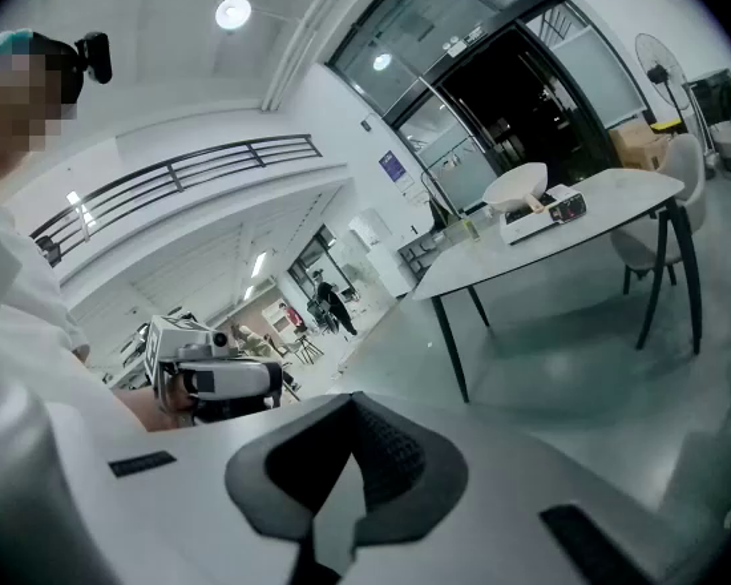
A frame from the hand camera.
> In this picture, how far from the camera is point (400,293) (m)? Number only.
3.62
> how much farther is point (347,212) compared to point (419,224)
(Unit: m) Number only.
0.67
> nearer the camera? point (214,156) or point (340,255)
point (214,156)
> Which of point (481,419) and point (408,229) is the camera farther from?
point (408,229)
> How long would a straight line from point (347,212) to point (400,293) be (m)? Number only.
1.92
